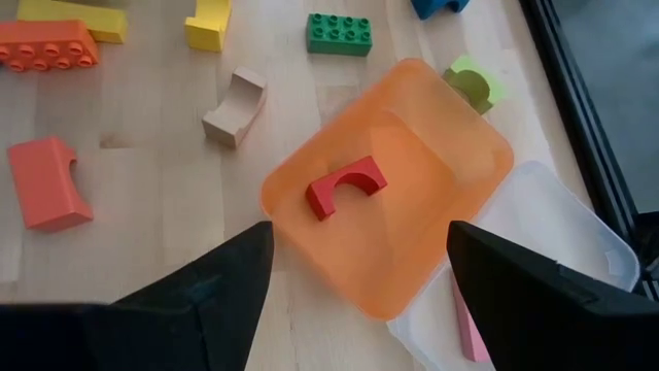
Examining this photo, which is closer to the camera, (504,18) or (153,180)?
(153,180)

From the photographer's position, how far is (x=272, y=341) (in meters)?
0.257

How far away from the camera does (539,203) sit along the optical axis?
29.8 cm

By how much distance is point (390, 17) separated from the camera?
380mm

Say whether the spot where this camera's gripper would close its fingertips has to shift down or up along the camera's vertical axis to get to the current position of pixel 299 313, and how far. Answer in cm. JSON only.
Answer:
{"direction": "down", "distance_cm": 8.4}

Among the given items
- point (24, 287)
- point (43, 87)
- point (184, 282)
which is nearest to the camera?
point (184, 282)

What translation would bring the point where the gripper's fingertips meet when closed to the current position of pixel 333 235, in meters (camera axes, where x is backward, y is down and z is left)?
(-0.183, 0.026, 0.008)

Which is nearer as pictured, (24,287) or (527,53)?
(24,287)

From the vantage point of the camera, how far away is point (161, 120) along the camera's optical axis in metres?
0.289

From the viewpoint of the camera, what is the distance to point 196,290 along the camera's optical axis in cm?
6.3

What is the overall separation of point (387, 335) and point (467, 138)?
0.612 feet

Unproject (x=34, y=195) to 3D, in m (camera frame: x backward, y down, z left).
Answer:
(-0.225, 0.007, 0.201)

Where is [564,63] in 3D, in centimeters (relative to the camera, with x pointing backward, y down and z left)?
(-39.2, -14.3, -27.8)

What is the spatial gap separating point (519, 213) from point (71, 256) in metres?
0.397

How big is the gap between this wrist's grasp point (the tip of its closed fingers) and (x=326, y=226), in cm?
18.5

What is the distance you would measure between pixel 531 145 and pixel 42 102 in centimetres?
47.0

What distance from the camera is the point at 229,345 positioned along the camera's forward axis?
71 millimetres

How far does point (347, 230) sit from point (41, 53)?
28.8cm

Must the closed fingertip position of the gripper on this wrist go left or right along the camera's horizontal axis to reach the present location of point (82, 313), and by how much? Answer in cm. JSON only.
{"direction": "left", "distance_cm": 3.7}

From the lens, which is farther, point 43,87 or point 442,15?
point 442,15

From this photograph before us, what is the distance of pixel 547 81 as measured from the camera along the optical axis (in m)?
0.402

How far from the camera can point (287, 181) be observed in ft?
0.897

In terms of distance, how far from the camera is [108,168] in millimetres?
268

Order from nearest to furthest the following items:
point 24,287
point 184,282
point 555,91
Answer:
1. point 184,282
2. point 24,287
3. point 555,91

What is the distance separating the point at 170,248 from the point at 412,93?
0.822 feet

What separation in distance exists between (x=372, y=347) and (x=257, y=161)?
18.4cm

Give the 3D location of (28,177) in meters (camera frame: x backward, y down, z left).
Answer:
(-0.228, -0.005, 0.207)
